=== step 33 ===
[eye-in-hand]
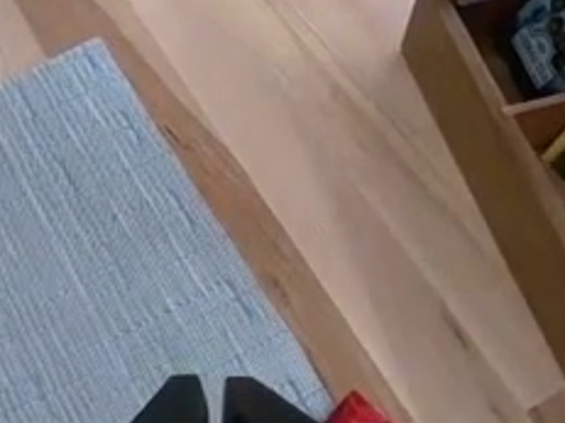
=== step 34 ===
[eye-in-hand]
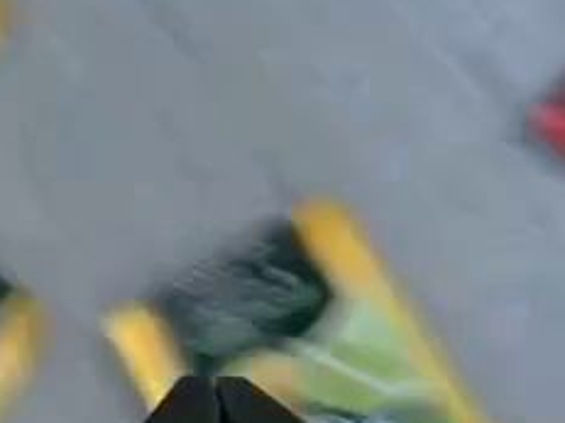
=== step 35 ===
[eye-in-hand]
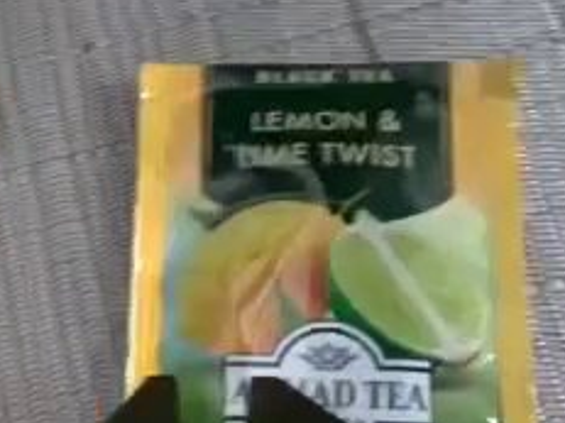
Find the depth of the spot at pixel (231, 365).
approx. 12.3 centimeters
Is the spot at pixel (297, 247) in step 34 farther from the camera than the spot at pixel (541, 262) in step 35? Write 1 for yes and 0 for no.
1
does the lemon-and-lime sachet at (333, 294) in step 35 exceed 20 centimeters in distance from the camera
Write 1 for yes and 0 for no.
0
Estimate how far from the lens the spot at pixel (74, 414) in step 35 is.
approx. 12.6 centimeters
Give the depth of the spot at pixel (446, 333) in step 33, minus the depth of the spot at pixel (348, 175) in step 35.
23.0 centimeters
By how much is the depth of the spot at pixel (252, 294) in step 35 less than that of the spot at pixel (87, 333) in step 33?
21.7 centimeters
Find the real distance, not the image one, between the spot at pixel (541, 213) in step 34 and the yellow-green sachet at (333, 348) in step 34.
approx. 5.8 centimeters
